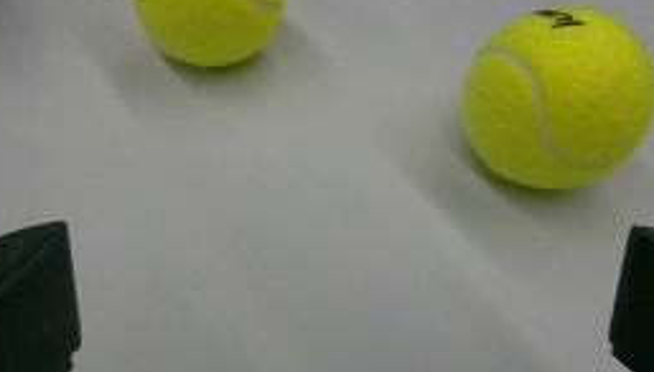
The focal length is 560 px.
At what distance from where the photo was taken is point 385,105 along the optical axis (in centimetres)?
25.3

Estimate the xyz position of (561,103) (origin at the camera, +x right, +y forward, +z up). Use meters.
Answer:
(0.075, 0.184, 0.027)

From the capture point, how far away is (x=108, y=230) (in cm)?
19.2

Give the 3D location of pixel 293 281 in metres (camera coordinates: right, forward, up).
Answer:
(-0.011, 0.187, -0.033)

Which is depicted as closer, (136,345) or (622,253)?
(136,345)

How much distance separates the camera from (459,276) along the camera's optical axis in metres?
0.197

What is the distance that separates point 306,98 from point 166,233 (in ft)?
0.305

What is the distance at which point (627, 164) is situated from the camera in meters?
0.245

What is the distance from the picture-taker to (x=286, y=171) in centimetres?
22.0

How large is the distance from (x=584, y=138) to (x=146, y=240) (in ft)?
0.498

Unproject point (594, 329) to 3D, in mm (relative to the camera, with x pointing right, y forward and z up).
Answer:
(90, 189, -49)

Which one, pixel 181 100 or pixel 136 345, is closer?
pixel 136 345

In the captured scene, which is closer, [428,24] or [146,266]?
[146,266]

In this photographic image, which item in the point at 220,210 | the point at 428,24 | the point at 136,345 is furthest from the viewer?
the point at 428,24

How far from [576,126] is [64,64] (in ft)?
0.696

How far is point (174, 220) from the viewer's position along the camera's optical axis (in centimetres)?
19.8

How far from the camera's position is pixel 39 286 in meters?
0.073

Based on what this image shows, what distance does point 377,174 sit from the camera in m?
0.225

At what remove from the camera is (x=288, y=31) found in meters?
0.282

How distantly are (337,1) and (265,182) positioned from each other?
0.449 feet

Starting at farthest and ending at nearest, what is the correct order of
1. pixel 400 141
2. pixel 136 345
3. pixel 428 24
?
pixel 428 24
pixel 400 141
pixel 136 345

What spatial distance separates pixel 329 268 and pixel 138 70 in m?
0.133

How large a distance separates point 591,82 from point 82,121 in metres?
0.190
